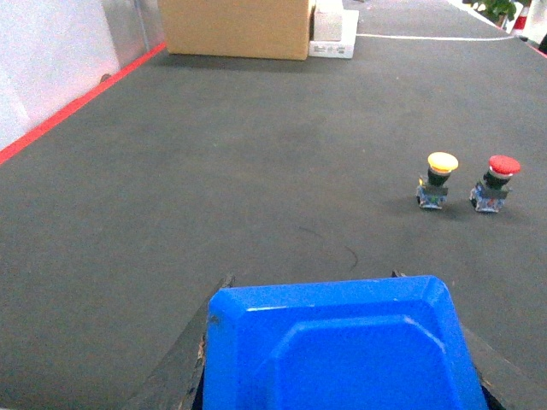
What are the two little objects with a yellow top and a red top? They look like small toy figures wearing caps.
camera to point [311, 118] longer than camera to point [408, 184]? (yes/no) yes
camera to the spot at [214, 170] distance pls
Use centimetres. 60.2
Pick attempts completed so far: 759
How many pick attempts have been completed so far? 759 pick attempts
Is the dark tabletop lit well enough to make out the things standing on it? Yes, the scene is bright enough to see them clearly.
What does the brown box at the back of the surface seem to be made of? It seems to be made of cardboard.
